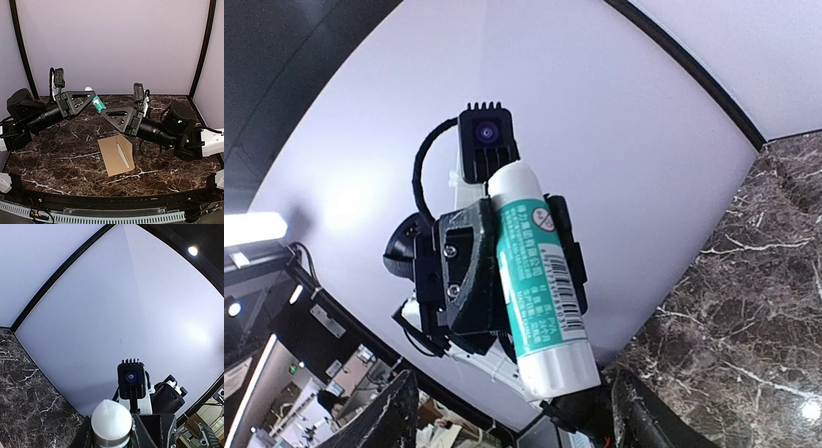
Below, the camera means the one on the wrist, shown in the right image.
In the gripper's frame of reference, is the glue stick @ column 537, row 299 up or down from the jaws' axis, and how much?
up by 0.027 metres
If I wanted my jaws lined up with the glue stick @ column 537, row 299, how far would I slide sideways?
right by 0.006 metres
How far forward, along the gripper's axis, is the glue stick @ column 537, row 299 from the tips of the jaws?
approx. 0.013 metres
